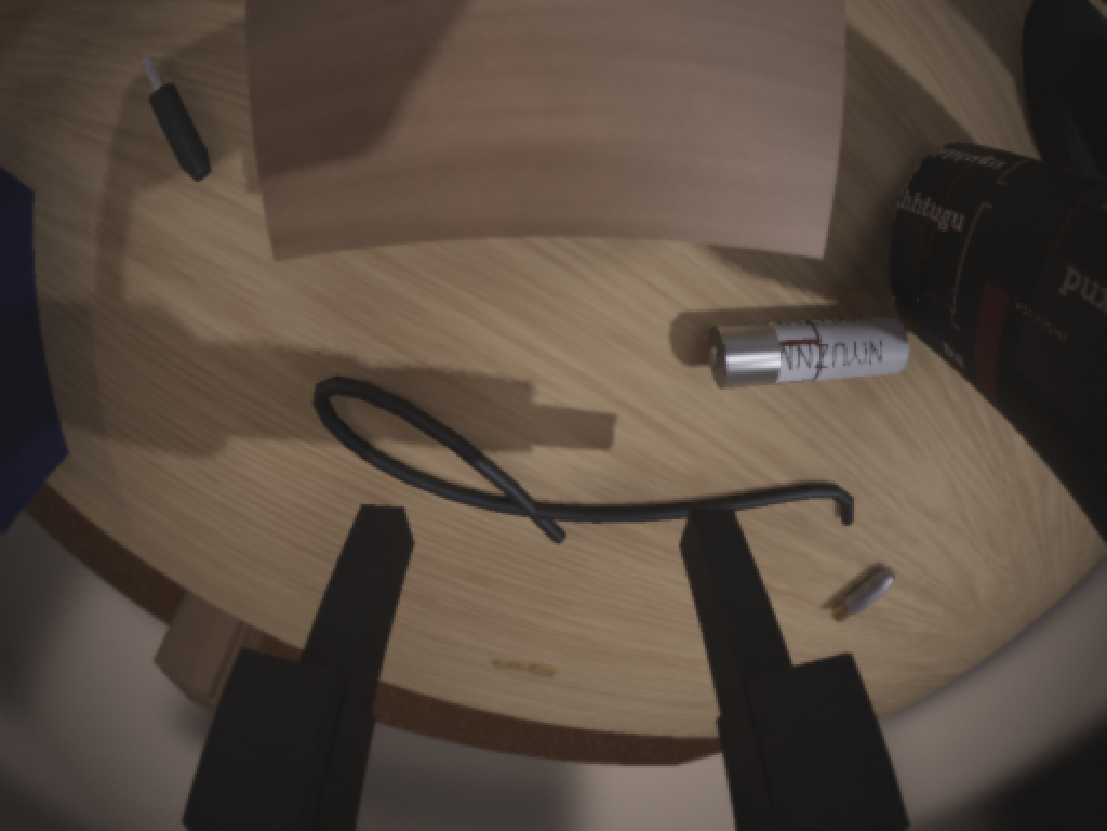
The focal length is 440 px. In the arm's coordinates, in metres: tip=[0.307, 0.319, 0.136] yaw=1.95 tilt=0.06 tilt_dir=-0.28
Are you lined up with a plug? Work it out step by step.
Plug: at (178, 124)
Going straight down, the gripper lands at: (552, 433)
Offset right in the image ≈ -0.114 m
Offset up in the image ≈ 0.116 m
Image right, in the arm's axes = (cos(yaw), sin(yaw)) = (cos(1.95), sin(1.95)) = (-0.370, 0.929)
Image up, in the arm's axes = (-sin(yaw), cos(yaw)) = (-0.929, -0.370)
Move = offset right × image right + offset up × image up = -0.114 × (-0.370, 0.929) + 0.116 × (-0.929, -0.370) = (-0.066, -0.149) m
Target = tip + move = (0.307, 0.319) + (-0.066, -0.149) = (0.241, 0.170) m
Distance to move = √((-0.066)² + (-0.149)²) = 0.163 m
Lined up (within 0.02 m)? 0.163 ≥ 0.02, so no
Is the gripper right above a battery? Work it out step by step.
Battery: at (805, 351)
Going straight down, the gripper lands at: (552, 433)
Offset right in the image ≈ 0.071 m
Offset up in the image ≈ 0.045 m
Image right, in the arm's axes = (cos(yaw), sin(yaw)) = (cos(1.95), sin(1.95)) = (-0.370, 0.929)
Image up, in the arm's axes = (-sin(yaw), cos(yaw)) = (-0.929, -0.370)
Move = offset right × image right + offset up × image up = 0.071 × (-0.370, 0.929) + 0.045 × (-0.929, -0.370) = (-0.068, 0.049) m
Target = tip + move = (0.307, 0.319) + (-0.068, 0.049) = (0.239, 0.368) m
Distance to move = √((-0.068)² + 0.049²) = 0.084 m
Lined up (within 0.02 m)? 0.084 ≥ 0.02, so no
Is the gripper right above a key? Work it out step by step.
Key: at (535, 669)
Going straight down, the gripper lands at: (552, 433)
Offset right in the image ≈ -0.008 m
Offset up in the image ≈ -0.204 m
Image right, in the arm's axes = (cos(yaw), sin(yaw)) = (cos(1.95), sin(1.95)) = (-0.370, 0.929)
Image up, in the arm's axes = (-sin(yaw), cos(yaw)) = (-0.929, -0.370)
Move = offset right × image right + offset up × image up = -0.008 × (-0.370, 0.929) + (-0.204) × (-0.929, -0.370) = (0.192, 0.068) m
Target = tip + move = (0.307, 0.319) + (0.192, 0.068) = (0.499, 0.387) m
Distance to move = √(0.192² + 0.068²) = 0.204 m
Lined up (within 0.02 m)? 0.204 ≥ 0.02, so no
